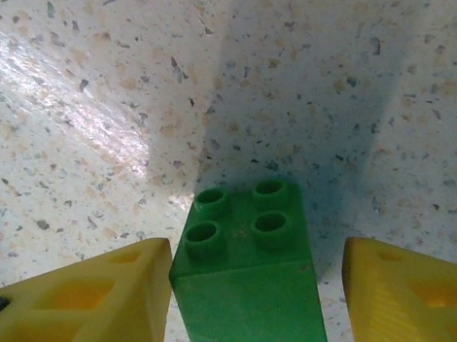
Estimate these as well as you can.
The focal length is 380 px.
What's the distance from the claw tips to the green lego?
The fingertips are 1.3 centimeters from the green lego.

